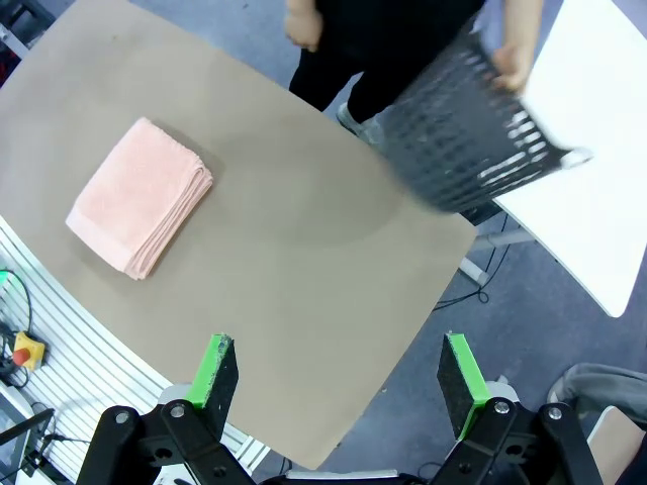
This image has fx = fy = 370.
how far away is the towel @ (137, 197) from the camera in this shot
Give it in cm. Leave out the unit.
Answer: 59.4
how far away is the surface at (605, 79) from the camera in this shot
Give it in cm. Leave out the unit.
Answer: 80.9
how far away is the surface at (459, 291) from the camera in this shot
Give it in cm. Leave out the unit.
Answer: 167.1
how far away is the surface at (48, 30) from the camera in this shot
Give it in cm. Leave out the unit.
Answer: 64.9
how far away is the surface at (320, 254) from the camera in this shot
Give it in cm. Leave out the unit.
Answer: 68.0
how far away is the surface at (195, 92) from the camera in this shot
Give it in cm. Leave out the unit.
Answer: 67.9
